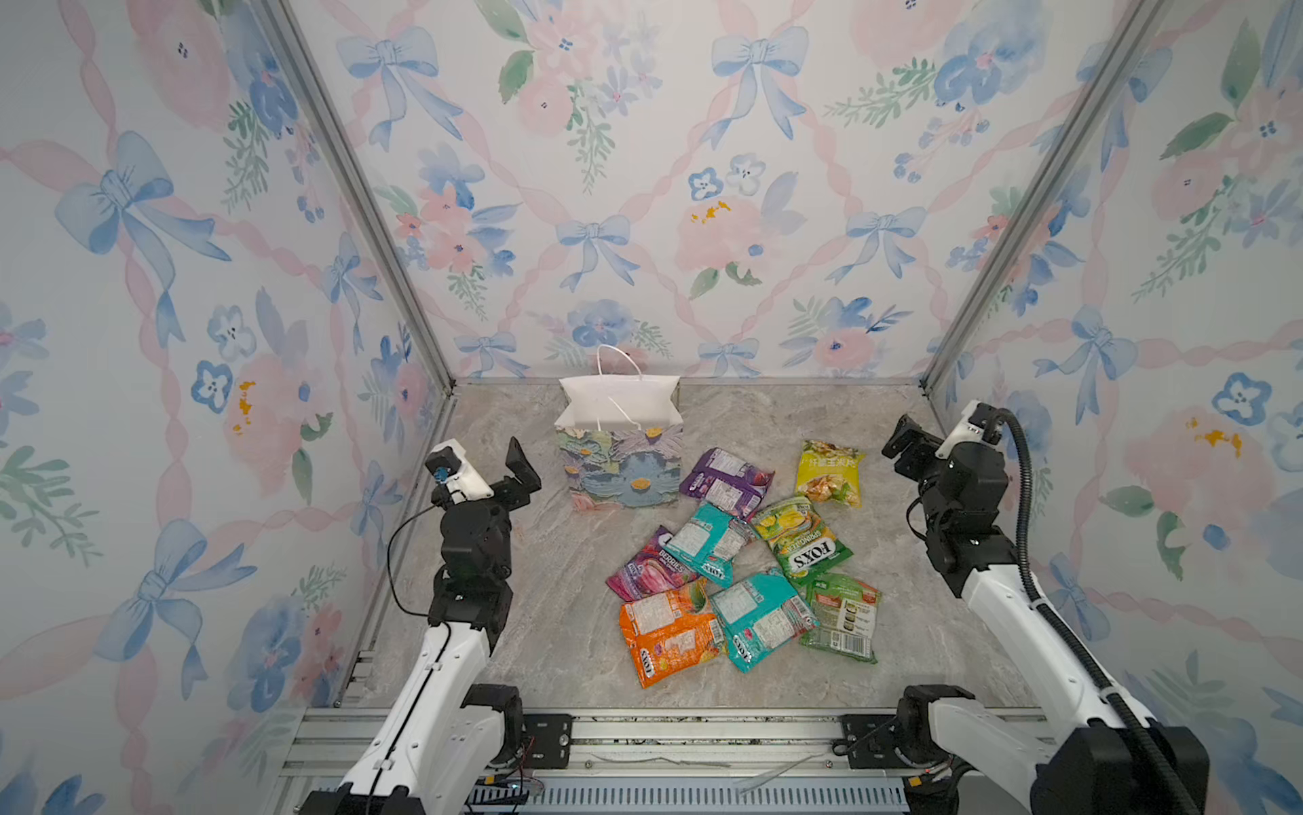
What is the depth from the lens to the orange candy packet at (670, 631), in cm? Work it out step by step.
Physical span ~ 15.1 cm
Edge pixels: (627, 648), (714, 614)
Apparent span = sqrt((714 - 627)**2 + (648 - 614)**2) = 93 px
Focal length ~ 510 px
Depth = focal length * physical span / apparent span = 510 * 15.1 / 93 = 82.8 cm
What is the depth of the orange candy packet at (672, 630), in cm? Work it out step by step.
Physical span ~ 12.4 cm
Edge pixels: (657, 593), (686, 668)
Apparent span = sqrt((686 - 657)**2 + (668 - 593)**2) = 80 px
Depth = focal length * physical span / apparent span = 510 * 12.4 / 80 = 79.0 cm
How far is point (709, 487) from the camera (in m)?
1.01
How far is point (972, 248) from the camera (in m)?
1.00
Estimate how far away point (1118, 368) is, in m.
0.76
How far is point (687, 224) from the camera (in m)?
0.97
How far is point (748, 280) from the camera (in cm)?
106.3
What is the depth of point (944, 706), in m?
0.63
